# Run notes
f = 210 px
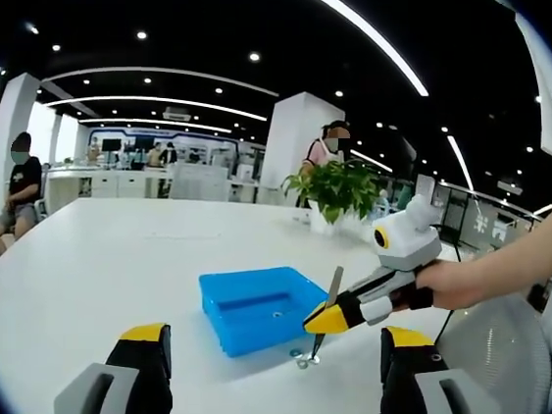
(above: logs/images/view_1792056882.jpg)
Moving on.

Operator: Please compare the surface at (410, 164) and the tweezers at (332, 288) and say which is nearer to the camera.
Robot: tweezers at (332, 288)
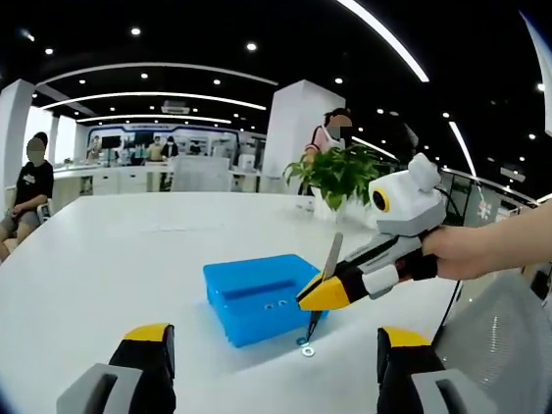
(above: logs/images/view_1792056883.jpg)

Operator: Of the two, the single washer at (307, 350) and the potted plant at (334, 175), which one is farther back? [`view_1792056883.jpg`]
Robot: potted plant
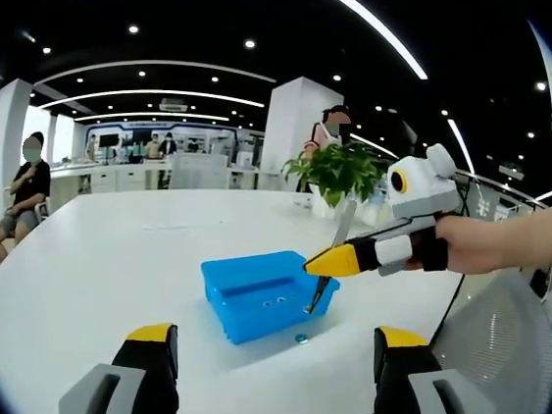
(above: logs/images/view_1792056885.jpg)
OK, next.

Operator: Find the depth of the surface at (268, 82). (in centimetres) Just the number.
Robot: 364.3
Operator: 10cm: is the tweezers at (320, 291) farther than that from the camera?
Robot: yes
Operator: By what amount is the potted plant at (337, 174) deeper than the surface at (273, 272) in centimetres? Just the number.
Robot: 36.7
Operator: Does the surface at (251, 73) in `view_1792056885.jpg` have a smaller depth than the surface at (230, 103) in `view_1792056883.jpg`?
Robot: yes
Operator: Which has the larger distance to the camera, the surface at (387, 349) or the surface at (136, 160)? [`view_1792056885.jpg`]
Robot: surface at (136, 160)
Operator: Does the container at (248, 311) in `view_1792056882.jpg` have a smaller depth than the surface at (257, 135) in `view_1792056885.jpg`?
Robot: yes
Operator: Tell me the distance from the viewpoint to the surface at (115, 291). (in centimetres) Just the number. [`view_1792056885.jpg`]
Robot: 23.0
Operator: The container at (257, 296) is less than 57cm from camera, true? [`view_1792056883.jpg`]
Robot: yes
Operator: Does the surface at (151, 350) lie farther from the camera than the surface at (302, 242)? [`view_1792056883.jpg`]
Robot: no
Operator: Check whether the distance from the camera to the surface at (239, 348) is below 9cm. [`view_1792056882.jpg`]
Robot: no
